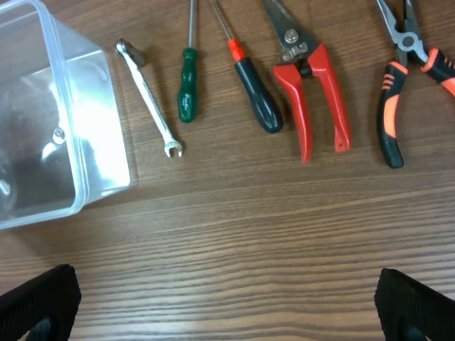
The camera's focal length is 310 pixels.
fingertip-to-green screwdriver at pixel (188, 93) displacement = left: 4.0cm, then up: 1.3cm, then forward: 23.6cm
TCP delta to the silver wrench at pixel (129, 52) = left: 10.1cm, then up: 5.0cm, then forward: 26.1cm
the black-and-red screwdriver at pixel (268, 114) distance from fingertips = 21.3cm
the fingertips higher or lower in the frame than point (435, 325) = higher
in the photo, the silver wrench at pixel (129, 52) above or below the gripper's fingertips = above
